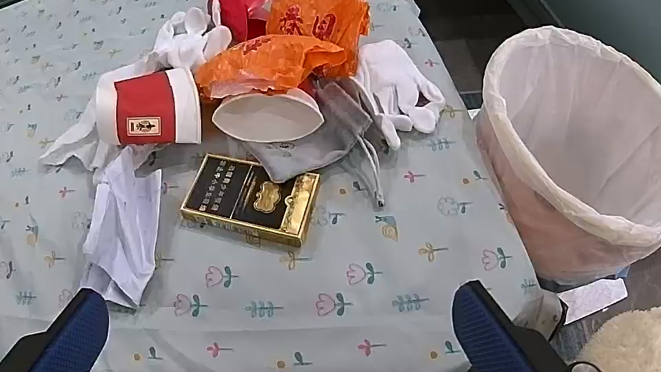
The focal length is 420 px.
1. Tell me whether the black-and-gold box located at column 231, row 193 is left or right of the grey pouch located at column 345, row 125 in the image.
left
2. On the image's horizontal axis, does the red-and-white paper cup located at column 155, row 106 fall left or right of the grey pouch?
left
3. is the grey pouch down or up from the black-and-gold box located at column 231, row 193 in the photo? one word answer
up
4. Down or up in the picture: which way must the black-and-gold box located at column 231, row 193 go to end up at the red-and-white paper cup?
up
